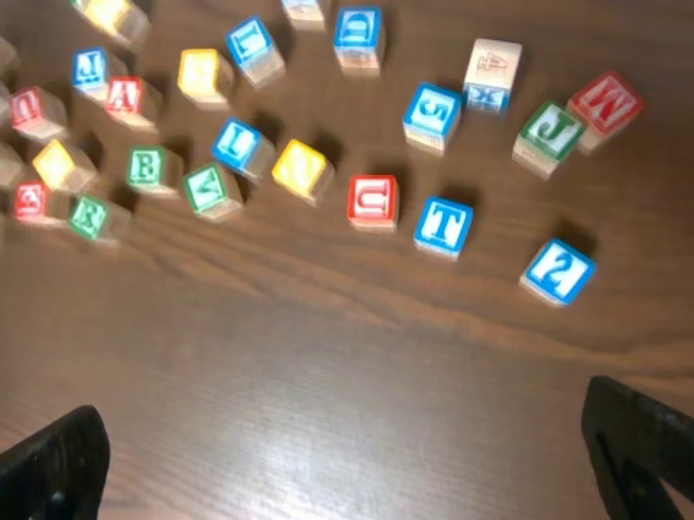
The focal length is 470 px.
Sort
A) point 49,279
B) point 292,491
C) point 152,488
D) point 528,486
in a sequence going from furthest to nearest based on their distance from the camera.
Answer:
1. point 49,279
2. point 152,488
3. point 292,491
4. point 528,486

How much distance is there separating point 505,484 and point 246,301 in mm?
218

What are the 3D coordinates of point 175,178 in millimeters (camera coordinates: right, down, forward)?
(-138, -66, 371)

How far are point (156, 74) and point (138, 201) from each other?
11.2 cm

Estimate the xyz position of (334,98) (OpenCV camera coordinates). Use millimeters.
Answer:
(-10, -123, 358)

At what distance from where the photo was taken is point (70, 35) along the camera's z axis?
0.42m

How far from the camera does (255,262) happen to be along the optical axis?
0.36 metres

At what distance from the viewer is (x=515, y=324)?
315 millimetres

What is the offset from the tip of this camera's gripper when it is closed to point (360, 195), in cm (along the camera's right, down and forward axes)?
(1.3, -7.7, 21.9)

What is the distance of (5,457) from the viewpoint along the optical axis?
7.0 centimetres

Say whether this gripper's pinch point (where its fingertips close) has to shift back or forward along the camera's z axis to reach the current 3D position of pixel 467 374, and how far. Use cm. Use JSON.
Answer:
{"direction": "forward", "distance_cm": 22.3}

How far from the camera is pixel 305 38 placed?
368 mm

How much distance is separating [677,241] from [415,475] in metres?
0.23

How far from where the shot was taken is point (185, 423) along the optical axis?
35.8cm

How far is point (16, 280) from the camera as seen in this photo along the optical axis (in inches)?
15.97

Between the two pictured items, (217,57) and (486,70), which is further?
(217,57)

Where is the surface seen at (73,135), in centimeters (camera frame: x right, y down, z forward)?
(-24.6, -11.2, 40.8)

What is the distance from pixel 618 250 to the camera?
1.006 ft

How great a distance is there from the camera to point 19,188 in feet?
1.24

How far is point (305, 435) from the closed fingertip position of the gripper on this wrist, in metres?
0.26

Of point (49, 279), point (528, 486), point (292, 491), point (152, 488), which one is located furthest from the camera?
point (49, 279)

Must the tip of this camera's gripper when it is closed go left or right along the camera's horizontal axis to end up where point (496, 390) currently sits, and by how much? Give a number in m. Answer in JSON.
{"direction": "right", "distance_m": 0.103}

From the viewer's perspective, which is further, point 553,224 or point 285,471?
point 285,471

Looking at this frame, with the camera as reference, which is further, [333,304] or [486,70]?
[333,304]

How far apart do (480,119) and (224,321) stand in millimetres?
240

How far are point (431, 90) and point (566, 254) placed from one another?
5.31 inches

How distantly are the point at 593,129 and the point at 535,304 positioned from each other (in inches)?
4.50
